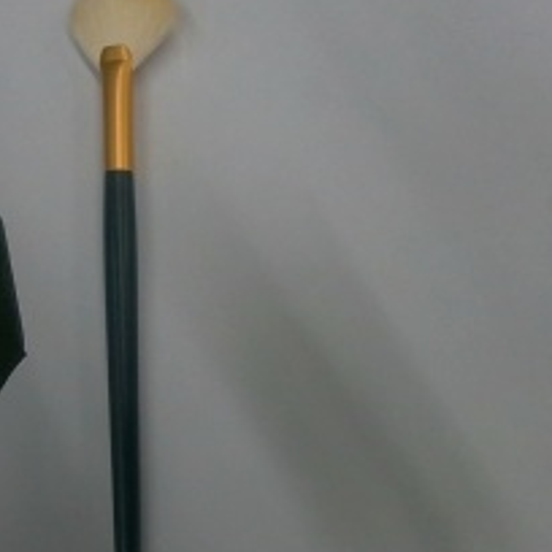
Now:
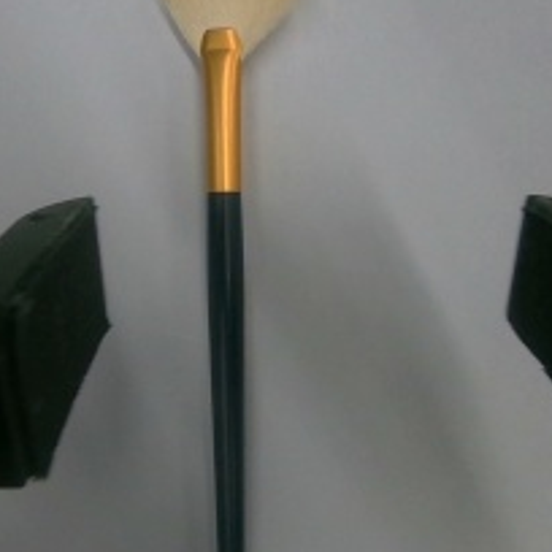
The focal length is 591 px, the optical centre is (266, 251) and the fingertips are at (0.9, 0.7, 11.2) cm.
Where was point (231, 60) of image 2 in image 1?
[124, 70]
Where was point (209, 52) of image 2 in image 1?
[106, 65]
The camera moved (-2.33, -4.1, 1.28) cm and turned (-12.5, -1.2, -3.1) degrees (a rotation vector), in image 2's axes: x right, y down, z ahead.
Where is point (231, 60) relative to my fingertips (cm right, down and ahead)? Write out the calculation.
In image 1: (124, 70)
Lens distortion: small
With the camera's turn undone = (124, 70) rotated by (12.5, 1.2, 3.1) degrees = (138, -91)
Disparity in y = -91 - 60 = -151 px
Pixels from centre = -91 - 251 = -342 px
Depth = (focal length × move down - pixels from centre × move ahead) / disparity = (591 × (-4.1) - (-342) × 1.28) / (-151) = (-2423.1 - (-437.76)) / (-151) = -1985.34 / (-151) = 13.1 cm
Right of the camera = (x - centre x) × depth / focal length = (231 - 266) × 13.1 / 591 = -0.8 cm
Down from the camera = (y - centre y) × depth / focal length = (60 - 251) × 13.1 / 591 = -4.2 cm
Offset = (right, down, depth) - fingertips = (-0.8, -4.2, 13.1) - (0.9, 0.7, 11.2) = (-1.7, -4.9, 1.9) cm
Between the fingers? no
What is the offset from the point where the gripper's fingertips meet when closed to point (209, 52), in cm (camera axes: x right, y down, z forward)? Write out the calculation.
In image 1: (106, 65)
Lens distortion: small
With the camera's turn undone = (106, 65) rotated by (12.5, 1.2, 3.1) degrees = (119, -97)
Disparity in y = -97 - 52 = -149 px
Pixels from centre = -97 - 251 = -348 px
Depth = (focal length × move down - pixels from centre × move ahead) / disparity = (591 × (-4.1) - (-348) × 1.28) / (-149) = (-2423.1 - (-445.44)) / (-149) = -1977.66 / (-149) = 13.3 cm
Right of the camera = (x - centre x) × depth / focal length = (209 - 266) × 13.3 / 591 = -1.3 cm
Down from the camera = (y - centre y) × depth / focal length = (52 - 251) × 13.3 / 591 = -4.5 cm
Offset = (right, down, depth) - fingertips = (-1.3, -4.5, 13.3) - (0.9, 0.7, 11.2) = (-2.2, -5.2, 2.1) cm
Between the fingers? no
